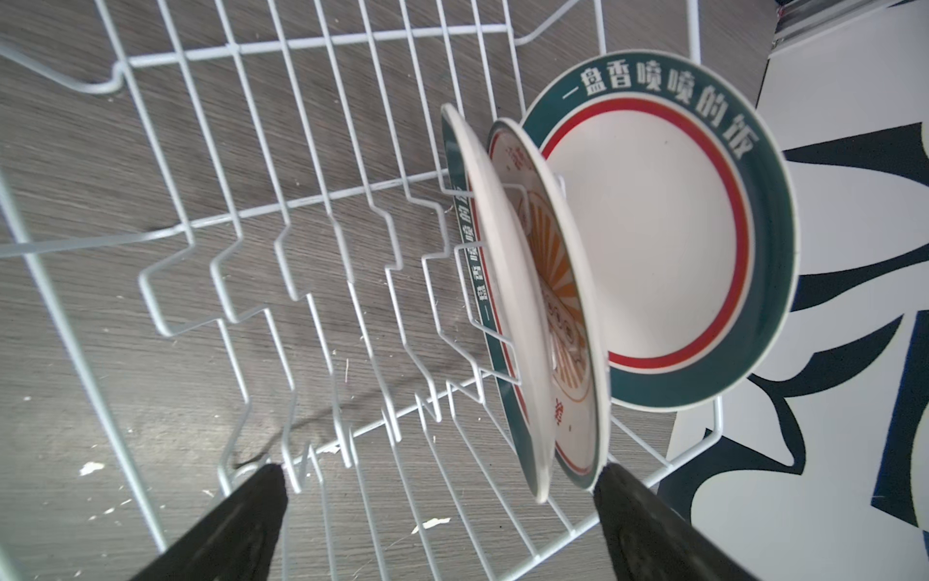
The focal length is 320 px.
If you read the photo like a line of Hebrew text, does the plate at (x=659, y=148) come before or after the middle?
Before
Does the right side of the frame lie nearer to the plate at (x=659, y=148) than the left side does?
Yes
